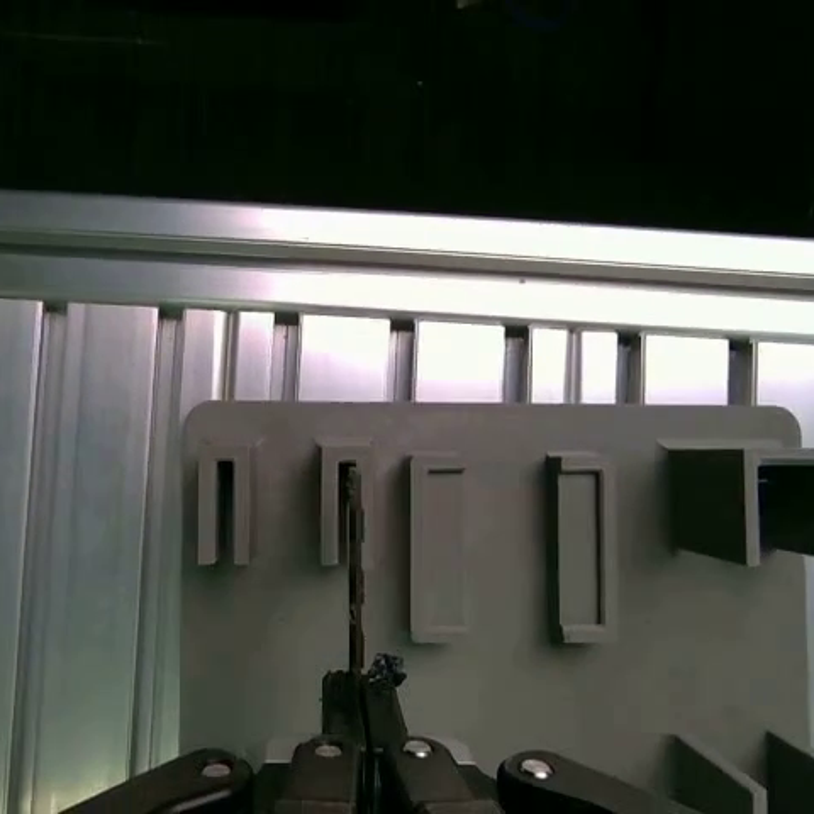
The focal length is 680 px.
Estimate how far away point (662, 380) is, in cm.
23.2
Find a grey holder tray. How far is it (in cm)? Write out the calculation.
Pixel: (540, 594)
Edges: (182, 601), (804, 609)
Size in the image = √((804 − 182)² + (609 − 601)²) = 622 px
Physical size ≈ 20.8 cm
Distance from the camera = focal length × physical size / size in the image = 680 × 20.8 / 622 = 22.7 cm
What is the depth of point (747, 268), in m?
0.23
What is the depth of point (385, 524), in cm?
22.0
